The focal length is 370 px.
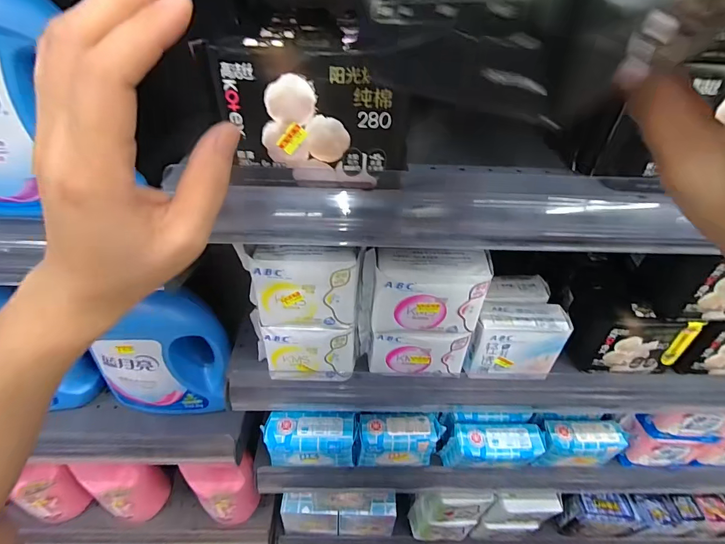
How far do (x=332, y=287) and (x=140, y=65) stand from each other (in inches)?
9.12

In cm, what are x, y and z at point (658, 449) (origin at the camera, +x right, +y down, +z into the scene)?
(43.5, 26.1, 54.2)

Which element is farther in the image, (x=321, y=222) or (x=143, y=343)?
(x=143, y=343)

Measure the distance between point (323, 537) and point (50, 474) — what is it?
1.732 feet

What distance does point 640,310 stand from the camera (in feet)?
1.30

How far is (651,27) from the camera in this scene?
0.09 meters

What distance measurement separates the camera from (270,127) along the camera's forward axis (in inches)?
9.58

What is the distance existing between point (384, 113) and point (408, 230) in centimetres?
13.1

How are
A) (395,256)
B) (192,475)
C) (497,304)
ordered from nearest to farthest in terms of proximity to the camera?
(395,256) < (497,304) < (192,475)

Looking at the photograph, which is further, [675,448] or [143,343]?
[675,448]

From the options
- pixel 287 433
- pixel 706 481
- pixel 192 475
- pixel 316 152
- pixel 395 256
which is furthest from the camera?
pixel 706 481

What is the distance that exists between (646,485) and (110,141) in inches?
41.75

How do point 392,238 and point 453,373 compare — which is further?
point 453,373

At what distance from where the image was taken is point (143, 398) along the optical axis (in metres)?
0.50

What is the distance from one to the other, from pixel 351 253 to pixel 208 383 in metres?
0.32

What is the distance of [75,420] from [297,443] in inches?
12.49

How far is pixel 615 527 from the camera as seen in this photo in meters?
0.71

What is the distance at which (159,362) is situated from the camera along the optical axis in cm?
46.0

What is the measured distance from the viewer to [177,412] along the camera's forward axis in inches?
20.42

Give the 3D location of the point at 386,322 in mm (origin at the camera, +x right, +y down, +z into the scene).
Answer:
(24, 50, 367)

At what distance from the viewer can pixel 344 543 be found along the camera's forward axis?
0.78 m

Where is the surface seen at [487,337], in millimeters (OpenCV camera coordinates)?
(133, 70, 392)

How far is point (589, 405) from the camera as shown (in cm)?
58.9
